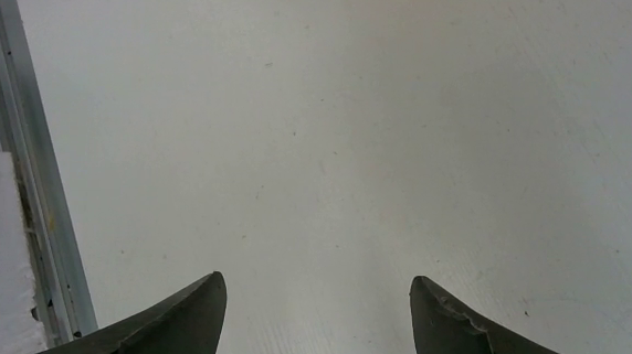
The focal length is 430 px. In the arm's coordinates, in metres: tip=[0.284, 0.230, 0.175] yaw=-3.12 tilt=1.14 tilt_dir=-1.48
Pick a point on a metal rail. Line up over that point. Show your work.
Metal rail: pixel (31, 199)
Spot straight below the gripper: (360, 317)
Offset right in the image ≈ -0.287 m
Offset up in the image ≈ 0.102 m
Image right, in the arm's axes = (cos(yaw), sin(yaw)) = (cos(-3.12), sin(-3.12)) = (-1.000, -0.022)
Image up, in the arm's axes = (-sin(yaw), cos(yaw)) = (0.022, -1.000)
Move = offset right * image right + offset up * image up = -0.287 * (-1.000, -0.022) + 0.102 * (0.022, -1.000) = (0.289, -0.096) m
Goal = tip + move = (0.284, 0.230) + (0.289, -0.096) = (0.573, 0.134) m
Distance to move = sqrt(0.289^2 + (-0.096)^2) = 0.305 m
Lined up already (within 0.02 m)? 0.305 >= 0.02, so no
